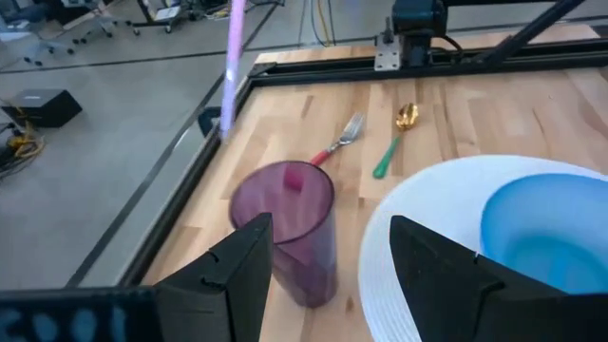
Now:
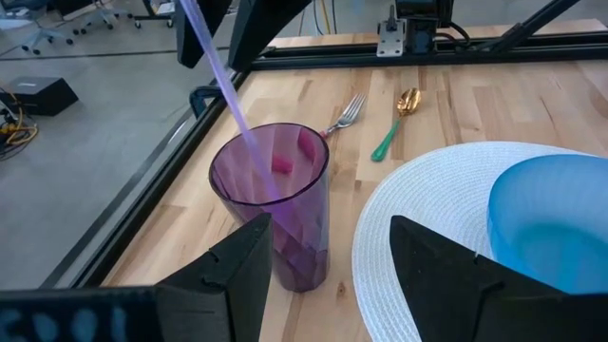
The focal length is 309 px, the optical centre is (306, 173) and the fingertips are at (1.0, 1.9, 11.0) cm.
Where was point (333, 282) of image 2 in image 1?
[342, 297]
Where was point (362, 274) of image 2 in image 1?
[368, 288]
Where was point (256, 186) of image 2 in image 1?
[267, 207]
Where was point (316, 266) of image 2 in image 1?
[326, 282]
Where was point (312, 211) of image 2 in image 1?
[319, 228]
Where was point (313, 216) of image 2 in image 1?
[320, 233]
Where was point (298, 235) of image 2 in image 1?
[307, 251]
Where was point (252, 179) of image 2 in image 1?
[263, 200]
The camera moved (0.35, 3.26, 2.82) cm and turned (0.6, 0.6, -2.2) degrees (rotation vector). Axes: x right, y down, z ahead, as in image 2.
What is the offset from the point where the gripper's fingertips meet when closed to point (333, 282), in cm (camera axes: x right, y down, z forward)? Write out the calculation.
In image 1: (342, 297)
Lens distortion: small
With the camera's turn undone = (342, 297) rotated by (-0.6, -0.6, 2.2) degrees = (334, 302)
Disparity in y = 302 - 282 = 20 px
Pixels from centre = 302 - 173 = 129 px
Depth = (focal length · move down - pixels from centre · move ahead) / disparity = (309 · 3.26 - 129 · 2.82) / 20 = (1007.34 - 363.78) / 20 = 643.56 / 20 = 32.2 cm
Right of the camera = (x - centre x) · depth / focal length = (333 - 306) · 32.2 / 309 = 2.8 cm
Down from the camera = (y - centre y) · depth / focal length = (282 - 173) · 32.2 / 309 = 11.4 cm
From the fingertips = (right, down, depth) - fingertips = (2.8, 11.4, 32.2) - (1.0, 1.9, 11.0) = (1.8, 9.5, 21.2) cm
Is that point where the fingertips would close? no
